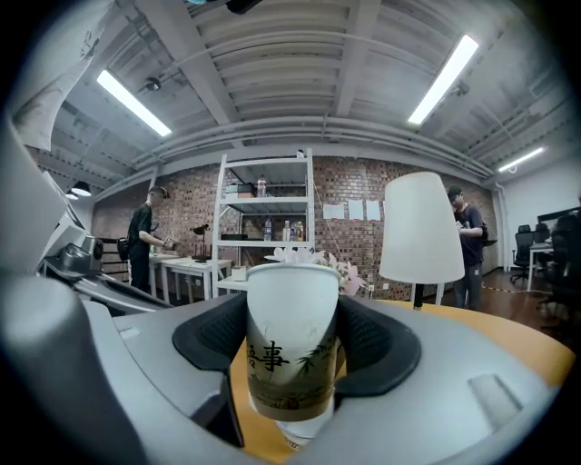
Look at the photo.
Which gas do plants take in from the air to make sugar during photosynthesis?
Carbon dioxide

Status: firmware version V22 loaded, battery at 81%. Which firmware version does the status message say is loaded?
The loaded firmware version is V22.

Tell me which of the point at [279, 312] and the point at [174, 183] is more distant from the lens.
point at [174, 183]

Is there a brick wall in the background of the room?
Yes, there is a brick wall in the background.

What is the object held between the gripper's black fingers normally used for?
Holding drinks

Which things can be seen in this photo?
The photo shows a paper cup held in a gripper, a lamp with a white shade, pink flowers, a white shelf unit, tables, office chairs, ceiling lights and two people.

